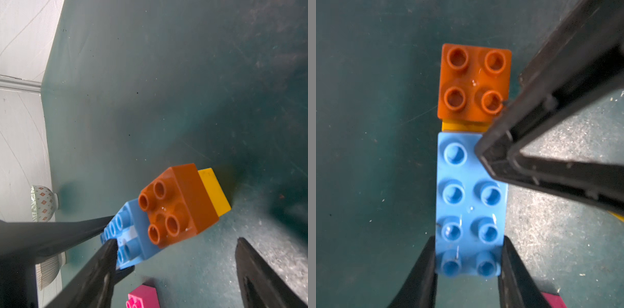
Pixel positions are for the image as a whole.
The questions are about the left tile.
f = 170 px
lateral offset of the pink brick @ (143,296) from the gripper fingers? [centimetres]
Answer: left by 2.9 centimeters
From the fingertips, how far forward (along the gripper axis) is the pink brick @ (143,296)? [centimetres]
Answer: roughly 3.7 centimeters
